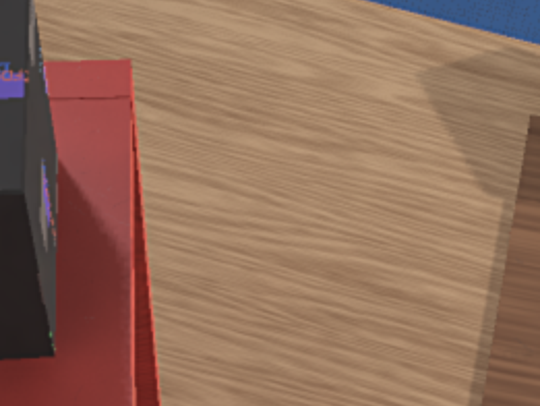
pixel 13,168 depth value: 35.6 cm.
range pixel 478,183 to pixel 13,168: 48.6 cm.
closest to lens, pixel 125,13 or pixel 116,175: Pixel 116,175.
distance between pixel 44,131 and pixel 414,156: 43.5 cm.
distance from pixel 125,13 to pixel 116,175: 45.1 cm.
